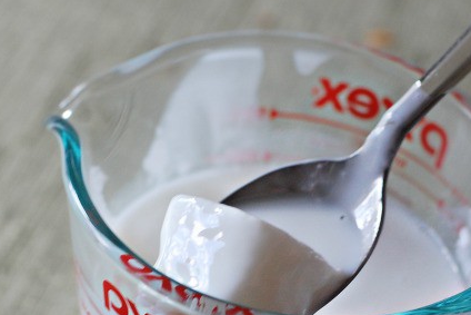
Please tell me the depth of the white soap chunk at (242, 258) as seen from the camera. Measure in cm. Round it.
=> 34 cm.
